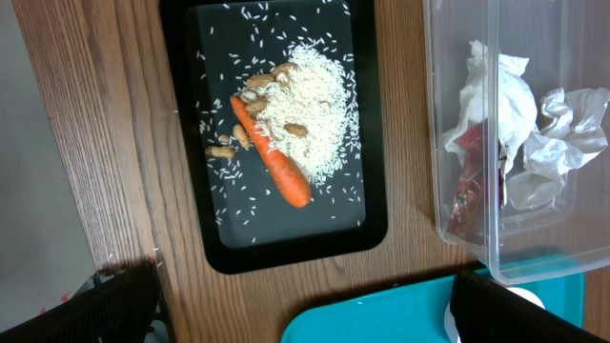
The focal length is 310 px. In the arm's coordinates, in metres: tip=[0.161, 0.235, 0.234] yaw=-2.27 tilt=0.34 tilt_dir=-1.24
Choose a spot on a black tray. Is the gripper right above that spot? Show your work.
Black tray: pixel (339, 225)
Spot straight below the gripper: (264, 167)
Gap right in the picture ≈ 0.085 m
Gap up in the picture ≈ -0.068 m
Picture right, in the arm's axes = (cos(yaw), sin(yaw)) = (cos(-2.27), sin(-2.27)) = (-0.644, -0.765)
Picture up, in the arm's axes = (-sin(yaw), cos(yaw)) = (0.765, -0.644)
Move = gap right × picture right + gap up × picture up = 0.085 × (-0.644, -0.765) + (-0.068) × (0.765, -0.644) = (-0.107, -0.021) m
Target = tip + move = (0.161, 0.235) + (-0.107, -0.021) = (0.054, 0.214) m
Distance to move = √((-0.107)² + (-0.021)²) = 0.109 m
Lined up (within 0.02 m)? 0.109 ≥ 0.02, so no
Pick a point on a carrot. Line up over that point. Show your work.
Carrot: pixel (291, 182)
Spot straight below the gripper: (264, 167)
Gap right in the picture ≈ 0.026 m
Gap up in the picture ≈ -0.012 m
Picture right, in the arm's axes = (cos(yaw), sin(yaw)) = (cos(-2.27), sin(-2.27)) = (-0.644, -0.765)
Picture up, in the arm's axes = (-sin(yaw), cos(yaw)) = (0.765, -0.644)
Move = gap right × picture right + gap up × picture up = 0.026 × (-0.644, -0.765) + (-0.012) × (0.765, -0.644) = (-0.026, -0.012) m
Target = tip + move = (0.161, 0.235) + (-0.026, -0.012) = (0.135, 0.223) m
Distance to move = √((-0.026)² + (-0.012)²) = 0.029 m
Already lined up (within 0.02 m)? 0.029 ≥ 0.02, so no
